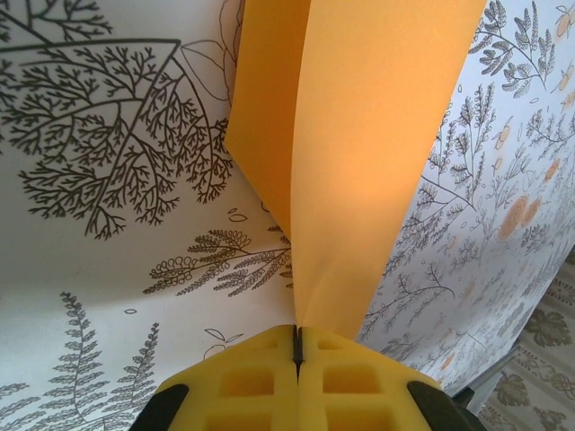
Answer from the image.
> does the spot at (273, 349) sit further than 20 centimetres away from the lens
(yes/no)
no
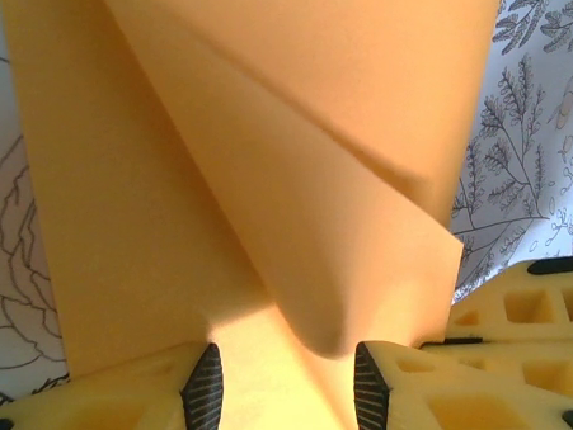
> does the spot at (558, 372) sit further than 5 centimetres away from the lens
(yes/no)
yes
